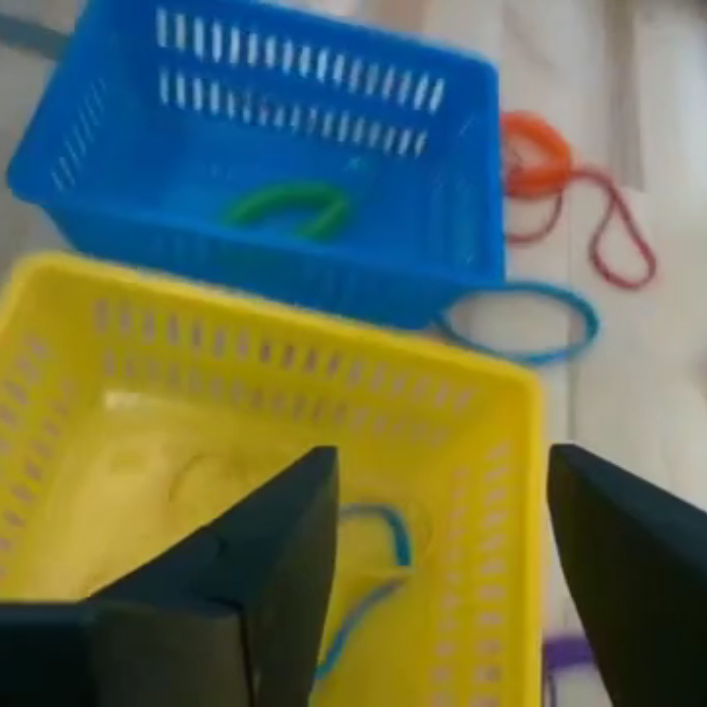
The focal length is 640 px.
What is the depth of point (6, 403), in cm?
16.5
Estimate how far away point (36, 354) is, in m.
0.175
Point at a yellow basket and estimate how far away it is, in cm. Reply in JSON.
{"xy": [146, 391], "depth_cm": 21.4}
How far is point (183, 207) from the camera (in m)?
0.257
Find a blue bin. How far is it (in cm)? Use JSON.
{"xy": [217, 99], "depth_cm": 26.7}
